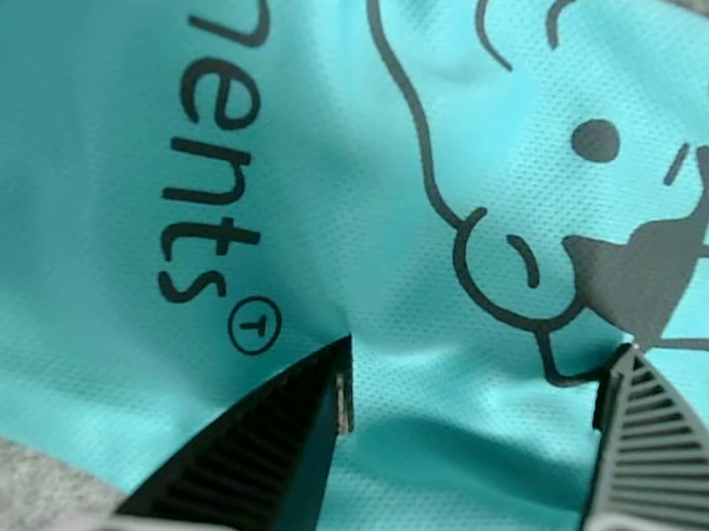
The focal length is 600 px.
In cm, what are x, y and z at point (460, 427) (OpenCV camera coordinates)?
(2.3, 3.5, 12.8)

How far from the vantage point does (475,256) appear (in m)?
0.121

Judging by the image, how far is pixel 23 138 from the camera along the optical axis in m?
0.114

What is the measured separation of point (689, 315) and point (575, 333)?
0.082 feet

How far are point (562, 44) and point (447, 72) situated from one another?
0.073 ft

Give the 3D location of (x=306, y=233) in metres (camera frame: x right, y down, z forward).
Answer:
(-0.009, -0.006, 0.119)

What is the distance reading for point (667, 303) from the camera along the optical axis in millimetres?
124

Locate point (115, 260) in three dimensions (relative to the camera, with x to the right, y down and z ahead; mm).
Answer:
(-46, -1, 117)

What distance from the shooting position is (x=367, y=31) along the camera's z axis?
11.1 cm

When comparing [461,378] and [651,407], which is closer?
[651,407]

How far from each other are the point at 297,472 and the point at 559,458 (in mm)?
65

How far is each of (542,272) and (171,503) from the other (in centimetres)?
8.1

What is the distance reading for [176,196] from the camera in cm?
11.7

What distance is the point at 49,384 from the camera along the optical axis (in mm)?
120

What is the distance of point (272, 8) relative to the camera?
0.358 ft

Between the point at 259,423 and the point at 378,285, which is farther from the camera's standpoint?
the point at 378,285

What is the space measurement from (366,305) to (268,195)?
2.9cm

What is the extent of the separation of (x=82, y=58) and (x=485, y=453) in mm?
111

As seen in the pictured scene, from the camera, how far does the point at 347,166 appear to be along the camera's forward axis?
0.116 metres

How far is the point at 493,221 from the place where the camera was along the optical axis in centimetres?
12.0
